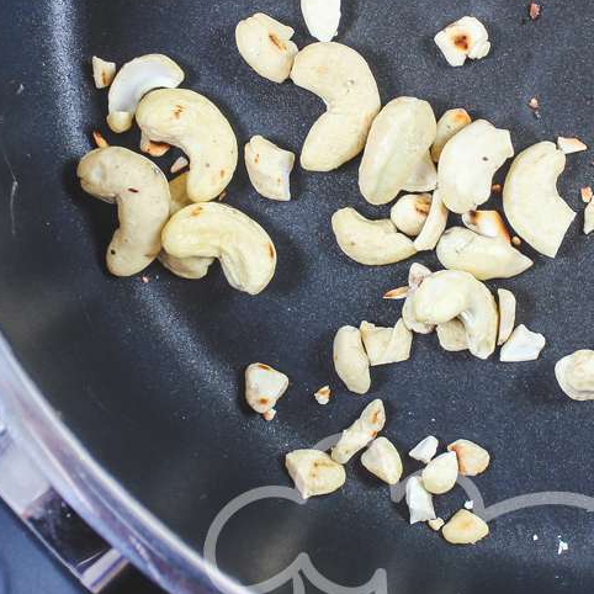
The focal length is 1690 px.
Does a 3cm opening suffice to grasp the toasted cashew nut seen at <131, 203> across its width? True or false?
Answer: True.
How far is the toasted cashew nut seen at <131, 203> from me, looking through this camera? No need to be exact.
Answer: 33cm.
